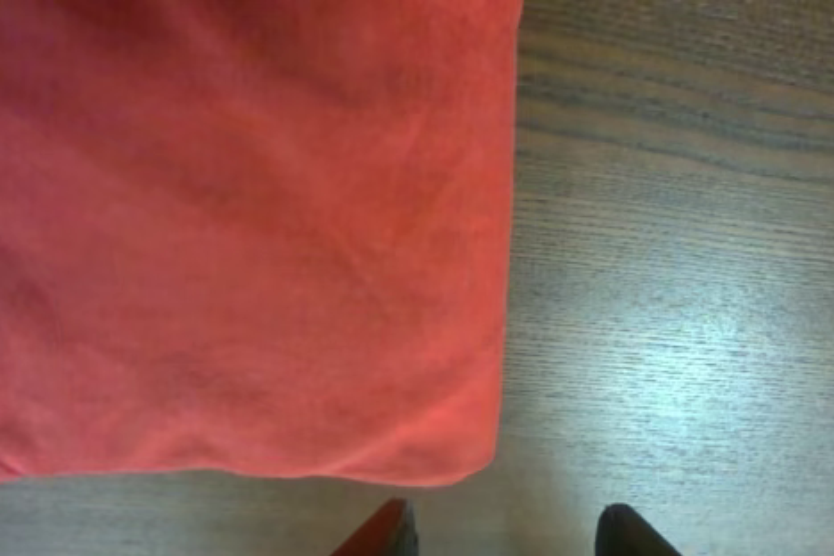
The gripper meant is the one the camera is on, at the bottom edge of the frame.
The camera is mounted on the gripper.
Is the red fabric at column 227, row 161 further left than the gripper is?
yes
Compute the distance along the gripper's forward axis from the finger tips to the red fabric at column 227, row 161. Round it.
about 11 centimeters
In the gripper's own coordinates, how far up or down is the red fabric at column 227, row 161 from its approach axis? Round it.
up: 4 centimeters
